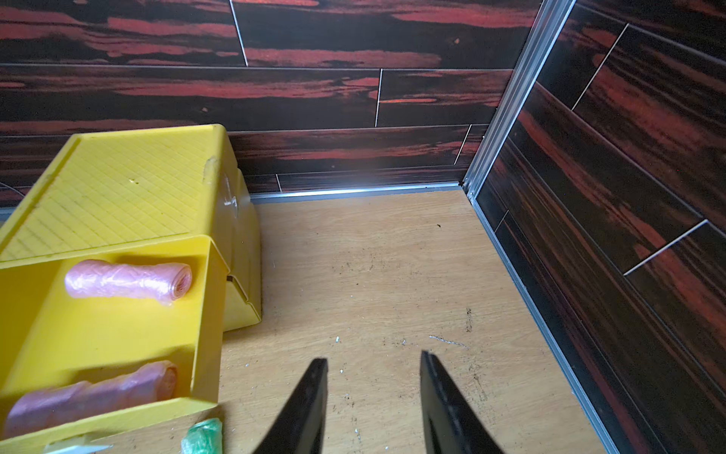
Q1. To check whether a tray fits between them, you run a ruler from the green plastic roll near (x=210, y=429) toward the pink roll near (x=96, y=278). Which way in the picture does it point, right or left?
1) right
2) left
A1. 2

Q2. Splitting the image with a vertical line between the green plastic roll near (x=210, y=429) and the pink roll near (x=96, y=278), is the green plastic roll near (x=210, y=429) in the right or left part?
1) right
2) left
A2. 1

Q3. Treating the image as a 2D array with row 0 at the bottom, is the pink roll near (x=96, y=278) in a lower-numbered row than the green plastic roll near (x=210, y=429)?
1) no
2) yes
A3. 1

